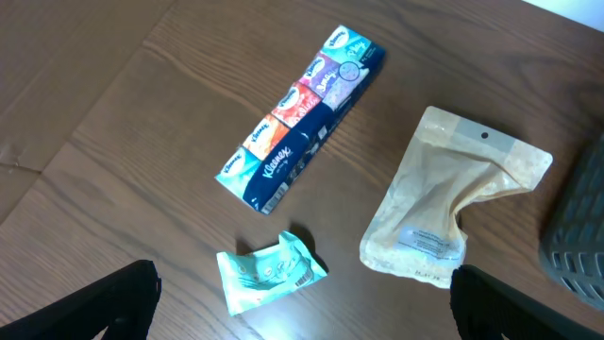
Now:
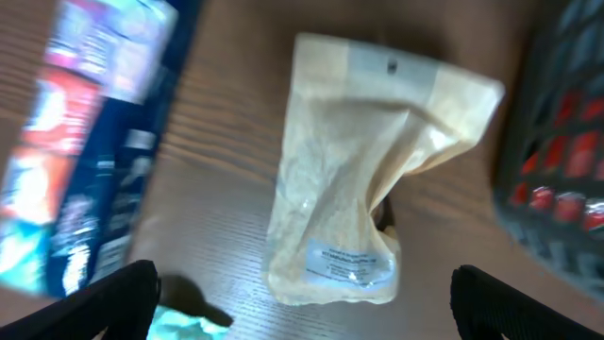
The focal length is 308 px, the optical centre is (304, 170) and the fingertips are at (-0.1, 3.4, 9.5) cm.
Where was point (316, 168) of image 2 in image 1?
[419, 183]
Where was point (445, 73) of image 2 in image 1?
[519, 144]
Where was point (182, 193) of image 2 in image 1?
[326, 175]
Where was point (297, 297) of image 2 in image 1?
[383, 263]
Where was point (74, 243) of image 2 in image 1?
[274, 172]
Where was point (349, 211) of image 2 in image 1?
[439, 209]
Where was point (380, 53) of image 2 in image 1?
[478, 127]
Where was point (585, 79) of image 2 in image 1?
out of view
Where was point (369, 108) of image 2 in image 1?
[464, 155]
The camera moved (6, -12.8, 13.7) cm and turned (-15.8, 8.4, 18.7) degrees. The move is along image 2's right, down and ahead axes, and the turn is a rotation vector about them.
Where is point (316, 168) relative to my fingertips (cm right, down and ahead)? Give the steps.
Same point in image 1: (419, 183)
Lens distortion: small
With the camera's turn undone = (419, 183) rotated by (15.8, -8.4, -18.7) degrees = (358, 69)
Shift in y = 69 - 168 = -99 px
Pixels from centre = 69 - 170 = -101 px
Depth = (focal length * move down - pixels from centre * move ahead) / shift = (308 * (-12.8) - (-101) * 13.7) / (-99) = (-3942.4 - (-1383.7)) / (-99) = -2558.7 / (-99) = 25.8 cm
Right of the camera = (x - centre x) * depth / focal length = (316 - 304) * 25.8 / 308 = 1.0 cm
Down from the camera = (y - centre y) * depth / focal length = (168 - 170) * 25.8 / 308 = -0.2 cm
Offset = (right, down, depth) - fingertips = (1.0, -0.2, 25.8) - (-0.1, 3.4, 9.5) = (1.1, -3.6, 16.3) cm
Between the fingers? no
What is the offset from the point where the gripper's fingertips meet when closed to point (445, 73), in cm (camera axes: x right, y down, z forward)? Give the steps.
Same point in image 1: (519, 144)
Lens distortion: small
With the camera's turn undone = (519, 144) rotated by (15.8, -8.4, -18.7) degrees = (441, -1)
Shift in y = -1 - 73 = -74 px
Pixels from centre = -1 - 170 = -171 px
Depth = (focal length * move down - pixels from centre * move ahead) / shift = (308 * (-12.8) - (-171) * 13.7) / (-74) = (-3942.4 - (-2342.7)) / (-74) = -1599.7 / (-74) = 21.6 cm
Right of the camera = (x - centre x) * depth / focal length = (445 - 304) * 21.6 / 308 = 9.9 cm
Down from the camera = (y - centre y) * depth / focal length = (73 - 170) * 21.6 / 308 = -6.8 cm
Offset = (right, down, depth) - fingertips = (9.9, -6.8, 21.6) - (-0.1, 3.4, 9.5) = (10.0, -10.2, 12.1) cm
Between the fingers? no
